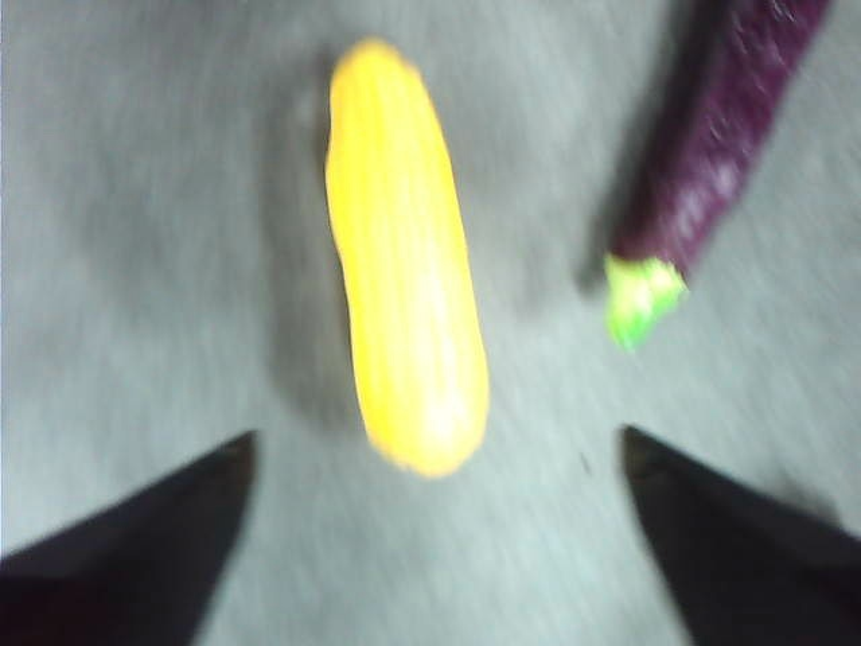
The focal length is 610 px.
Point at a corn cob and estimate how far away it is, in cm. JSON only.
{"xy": [405, 343], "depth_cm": 18.5}
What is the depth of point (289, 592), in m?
0.247
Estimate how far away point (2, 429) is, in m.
0.230
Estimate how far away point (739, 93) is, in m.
0.210
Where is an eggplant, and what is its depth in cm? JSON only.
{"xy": [720, 141], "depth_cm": 21.1}
